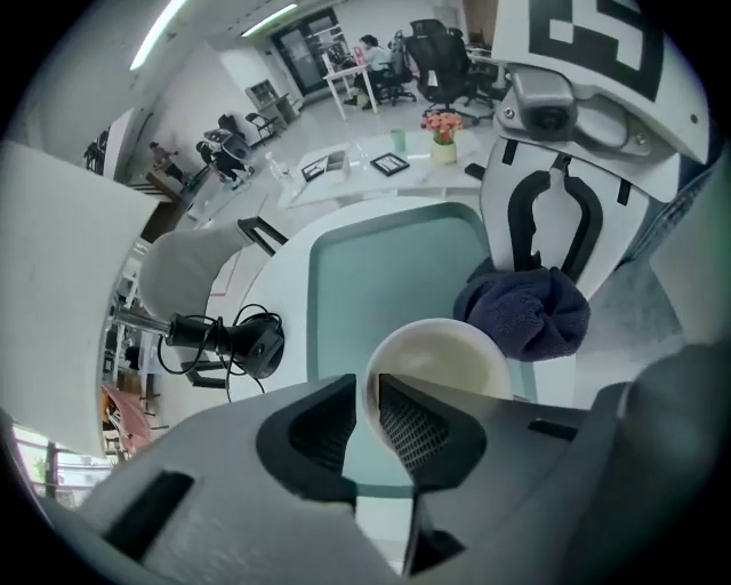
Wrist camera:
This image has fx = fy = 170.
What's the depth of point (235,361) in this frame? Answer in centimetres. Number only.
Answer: 18.6
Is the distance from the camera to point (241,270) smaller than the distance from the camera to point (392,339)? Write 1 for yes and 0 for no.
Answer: 0
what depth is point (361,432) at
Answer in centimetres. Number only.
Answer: 15.9
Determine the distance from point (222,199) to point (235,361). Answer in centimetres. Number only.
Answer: 358.1
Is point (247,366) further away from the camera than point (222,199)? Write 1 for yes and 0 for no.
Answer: 0
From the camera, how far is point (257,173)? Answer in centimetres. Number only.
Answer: 224.4
